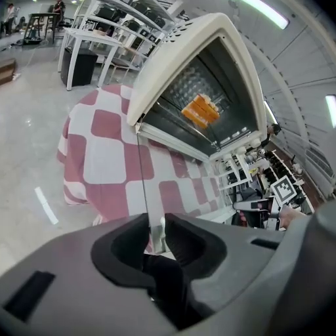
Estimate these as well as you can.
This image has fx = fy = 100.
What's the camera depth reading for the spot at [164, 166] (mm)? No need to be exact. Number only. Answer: 240
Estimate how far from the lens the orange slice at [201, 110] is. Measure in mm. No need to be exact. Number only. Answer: 226
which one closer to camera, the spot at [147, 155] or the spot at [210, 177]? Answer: spot at [147, 155]
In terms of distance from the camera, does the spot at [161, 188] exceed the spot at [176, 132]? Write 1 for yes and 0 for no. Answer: 0
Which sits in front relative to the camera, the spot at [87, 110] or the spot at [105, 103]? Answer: spot at [87, 110]
